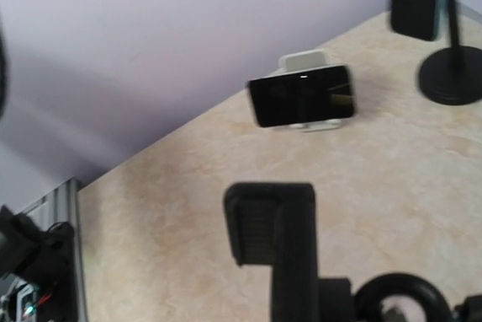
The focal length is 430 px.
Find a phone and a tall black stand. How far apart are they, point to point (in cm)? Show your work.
Phone: at (319, 94), depth ~ 53.9 cm
Tall black stand: at (459, 75), depth ~ 51.9 cm
Difference in the image plane ~ 18.9 cm
Depth difference = 53.9 - 51.9 = 2.0 cm
Total distance = sqrt(difference in the image plane**2 + depth difference**2) = sqrt(18.9**2 + 2.0**2) = 19.0 cm
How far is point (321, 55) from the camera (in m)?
0.526
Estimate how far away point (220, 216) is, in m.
0.554
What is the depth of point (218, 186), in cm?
59.1
